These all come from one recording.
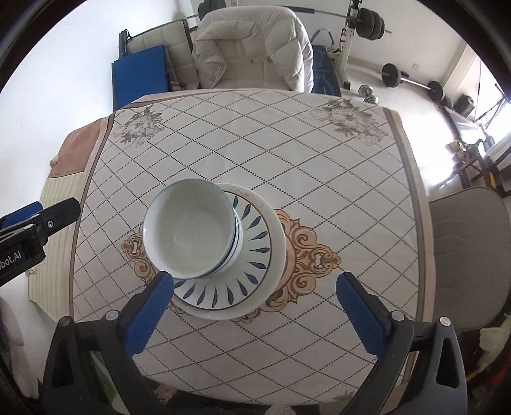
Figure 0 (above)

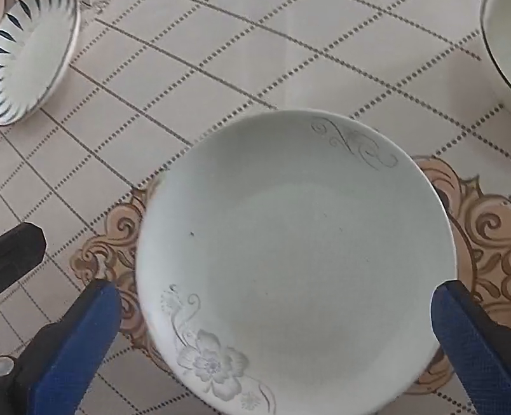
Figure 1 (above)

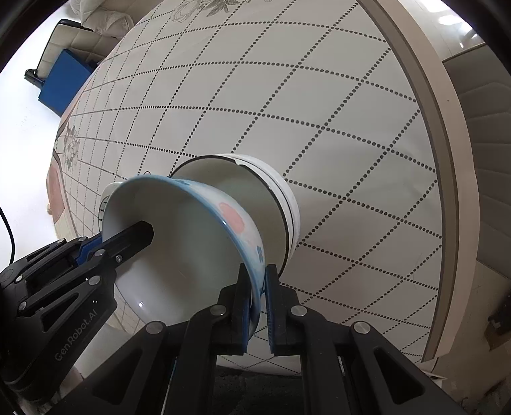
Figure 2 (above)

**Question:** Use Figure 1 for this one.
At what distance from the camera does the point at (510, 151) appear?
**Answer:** 9.2 inches

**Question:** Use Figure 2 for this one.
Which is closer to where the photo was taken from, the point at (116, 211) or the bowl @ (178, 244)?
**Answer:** The point at (116, 211)

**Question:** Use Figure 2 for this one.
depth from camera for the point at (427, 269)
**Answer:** 6.1 inches

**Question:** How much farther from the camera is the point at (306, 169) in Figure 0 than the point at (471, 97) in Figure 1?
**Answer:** 3.7 inches

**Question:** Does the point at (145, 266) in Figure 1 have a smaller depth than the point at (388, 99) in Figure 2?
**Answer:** No

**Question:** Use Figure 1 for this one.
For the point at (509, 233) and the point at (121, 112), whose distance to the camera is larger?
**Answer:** The point at (121, 112)

